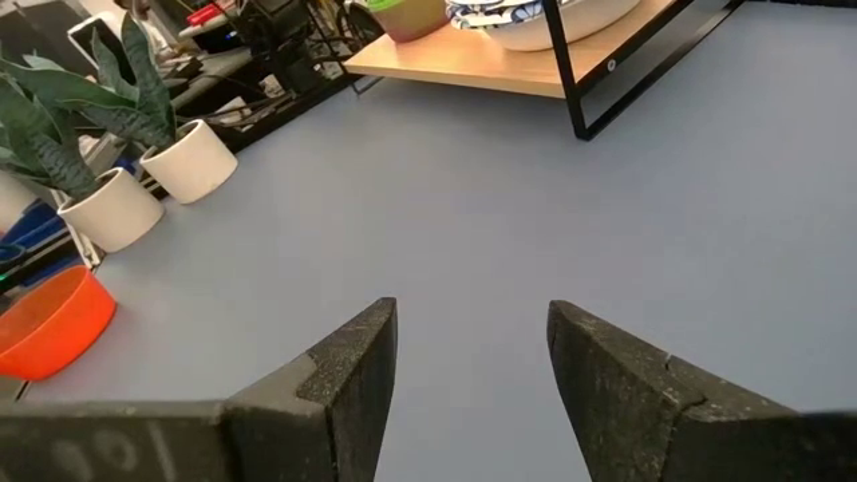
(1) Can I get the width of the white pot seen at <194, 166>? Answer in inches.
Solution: 3.7 in.
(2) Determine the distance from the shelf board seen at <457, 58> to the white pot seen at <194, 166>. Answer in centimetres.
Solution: 36.2 cm.
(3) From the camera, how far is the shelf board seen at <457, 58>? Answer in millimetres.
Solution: 417 mm.
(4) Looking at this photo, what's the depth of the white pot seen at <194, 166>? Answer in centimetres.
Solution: 54.9 cm.
